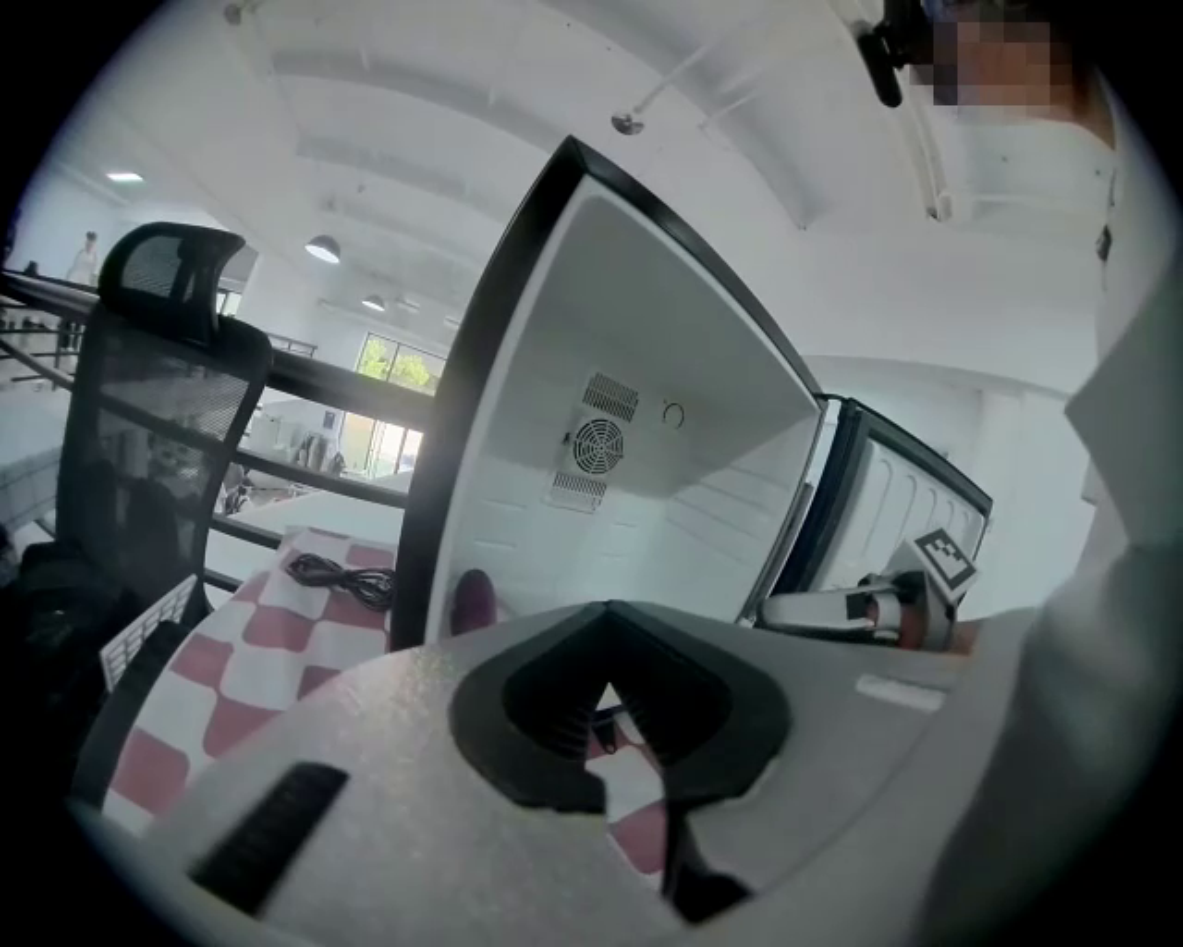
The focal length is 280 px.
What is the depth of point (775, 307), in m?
1.96
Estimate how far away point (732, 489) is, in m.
0.42
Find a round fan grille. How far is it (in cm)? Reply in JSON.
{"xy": [597, 444], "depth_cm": 41.6}
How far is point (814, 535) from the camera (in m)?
0.30
